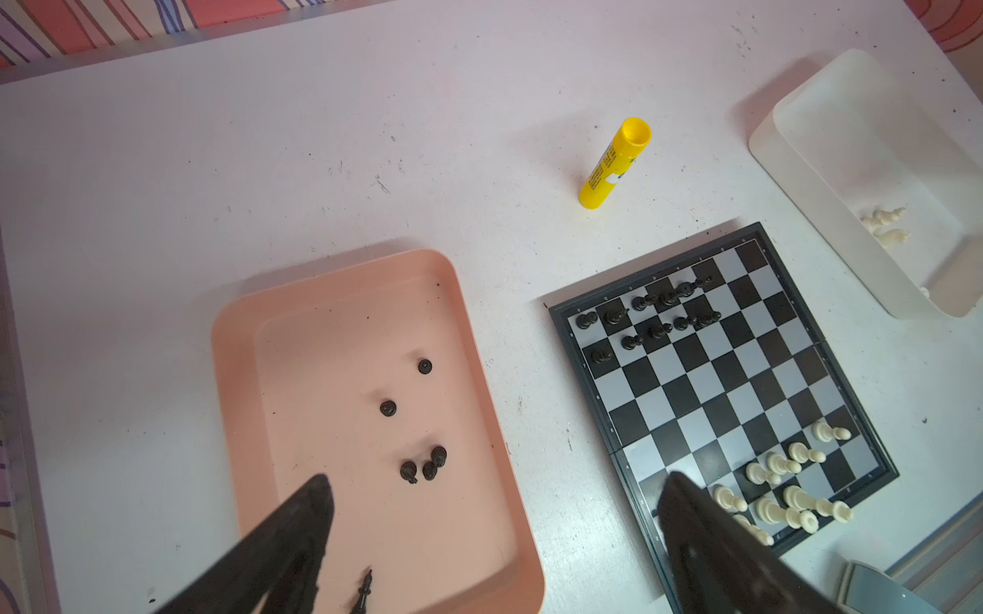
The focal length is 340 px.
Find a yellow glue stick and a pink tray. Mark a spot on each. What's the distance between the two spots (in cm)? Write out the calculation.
Yellow glue stick: pixel (633, 137), depth ≈ 28.1 cm
Pink tray: pixel (319, 344), depth ≈ 29.7 cm
Difference across the image ≈ 31.0 cm
Depth difference = 29.7 − 28.1 = 1.6 cm
Distance = √(difference across the image² + depth difference²) = √(31.0² + 1.6²) = 31.0 cm
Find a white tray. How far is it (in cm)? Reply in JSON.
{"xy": [855, 152], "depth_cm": 42.1}
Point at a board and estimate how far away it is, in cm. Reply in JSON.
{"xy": [708, 399], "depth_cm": 30.7}
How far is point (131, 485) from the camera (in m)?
0.260
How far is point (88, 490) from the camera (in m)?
0.256
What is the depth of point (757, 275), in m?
0.344
